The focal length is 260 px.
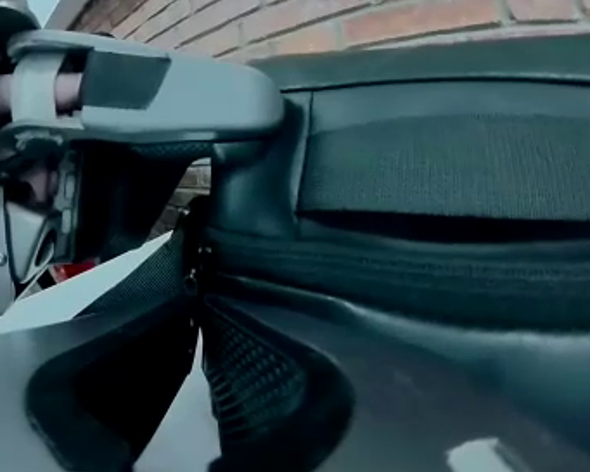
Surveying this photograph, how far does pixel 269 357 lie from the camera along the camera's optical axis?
8.2 centimetres

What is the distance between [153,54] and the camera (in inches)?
2.37

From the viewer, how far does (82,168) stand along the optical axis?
0.092m

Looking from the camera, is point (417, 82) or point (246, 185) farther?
point (246, 185)

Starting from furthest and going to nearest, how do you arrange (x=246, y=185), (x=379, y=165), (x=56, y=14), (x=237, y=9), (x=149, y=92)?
(x=56, y=14)
(x=237, y=9)
(x=246, y=185)
(x=379, y=165)
(x=149, y=92)

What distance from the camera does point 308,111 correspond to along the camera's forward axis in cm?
9.5

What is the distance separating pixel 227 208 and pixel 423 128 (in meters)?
0.085

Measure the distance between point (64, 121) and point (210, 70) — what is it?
0.053 metres

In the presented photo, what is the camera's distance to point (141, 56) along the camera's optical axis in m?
0.058

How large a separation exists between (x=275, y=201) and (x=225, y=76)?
0.058 metres

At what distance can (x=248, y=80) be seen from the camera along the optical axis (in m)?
0.082

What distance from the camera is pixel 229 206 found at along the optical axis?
11.9 centimetres

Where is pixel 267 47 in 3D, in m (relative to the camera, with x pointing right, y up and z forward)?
(-0.029, 0.329, 0.388)

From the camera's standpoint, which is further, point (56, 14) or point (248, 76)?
point (56, 14)

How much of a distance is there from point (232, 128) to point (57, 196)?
91mm

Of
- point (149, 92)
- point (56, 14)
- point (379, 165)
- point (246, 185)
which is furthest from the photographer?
point (56, 14)

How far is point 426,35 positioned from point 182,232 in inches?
16.05

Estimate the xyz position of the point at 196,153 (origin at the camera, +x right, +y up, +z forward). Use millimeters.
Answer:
(-42, 35, 103)

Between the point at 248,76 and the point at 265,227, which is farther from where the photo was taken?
the point at 265,227

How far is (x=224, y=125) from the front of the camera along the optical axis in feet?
0.267

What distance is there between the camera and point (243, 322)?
3.59 inches

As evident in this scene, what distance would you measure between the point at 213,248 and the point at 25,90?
0.339 feet

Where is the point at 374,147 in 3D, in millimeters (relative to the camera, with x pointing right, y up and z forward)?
(27, 27, 85)
